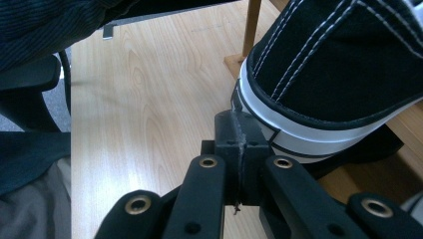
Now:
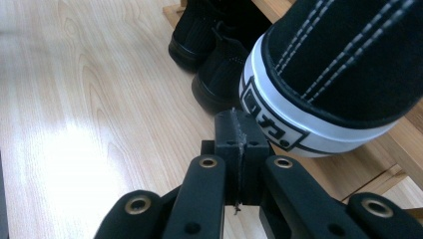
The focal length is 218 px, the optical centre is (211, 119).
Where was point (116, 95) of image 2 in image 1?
[177, 150]
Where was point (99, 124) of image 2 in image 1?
[159, 183]
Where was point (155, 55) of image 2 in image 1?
[215, 107]
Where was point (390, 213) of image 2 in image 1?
on the gripper
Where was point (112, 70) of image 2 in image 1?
[174, 122]
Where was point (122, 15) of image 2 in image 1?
[184, 64]
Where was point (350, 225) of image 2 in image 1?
on the gripper
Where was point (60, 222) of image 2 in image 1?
out of view
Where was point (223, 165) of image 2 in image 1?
on the gripper
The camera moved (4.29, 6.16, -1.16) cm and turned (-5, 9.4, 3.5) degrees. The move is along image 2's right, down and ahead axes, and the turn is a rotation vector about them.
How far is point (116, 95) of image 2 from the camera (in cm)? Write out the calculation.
Match in image 1: (177, 150)
Lens distortion: small
Corrected for the turn = (177, 150) rotated by (5, -9.4, -3.5) degrees = (141, 135)
Parallax in y = 135 − 95 = 40 px
Pixels from centre = 135 − 119 = 16 px
Depth = (focal length × move down − pixels from centre × move ahead) ÷ parallax = (218 × 6.16 − 16 × (-1.16)) ÷ 40 = (1342.88 − (-18.56)) ÷ 40 = 1361.44 ÷ 40 = 34.0 cm
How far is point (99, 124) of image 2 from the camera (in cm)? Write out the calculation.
Match in image 1: (159, 183)
Lens distortion: small
Corrected for the turn = (159, 183) rotated by (5, -9.4, -3.5) degrees = (125, 170)
Parallax in y = 170 − 124 = 46 px
Pixels from centre = 170 − 119 = 51 px
Depth = (focal length × move down − pixels from centre × move ahead) ÷ parallax = (218 × 6.16 − 51 × (-1.16)) ÷ 46 = (1342.88 − (-59.16)) ÷ 46 = 1402.04 ÷ 46 = 30.5 cm
